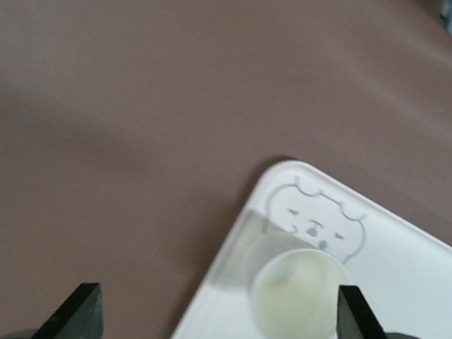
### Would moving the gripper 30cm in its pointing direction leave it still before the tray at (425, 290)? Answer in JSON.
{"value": false}

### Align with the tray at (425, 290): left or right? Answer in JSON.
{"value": "right"}

